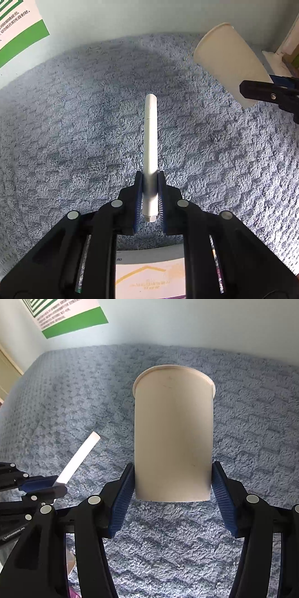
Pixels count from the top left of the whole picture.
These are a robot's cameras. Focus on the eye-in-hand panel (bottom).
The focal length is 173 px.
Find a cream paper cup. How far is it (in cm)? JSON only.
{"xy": [173, 432], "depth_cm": 10.4}
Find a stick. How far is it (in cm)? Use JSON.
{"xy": [78, 457], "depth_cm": 17.6}
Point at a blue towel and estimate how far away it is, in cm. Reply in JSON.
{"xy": [283, 424], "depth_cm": 18.1}
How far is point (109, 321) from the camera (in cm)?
33.6
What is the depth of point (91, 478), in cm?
21.0
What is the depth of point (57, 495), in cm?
14.8
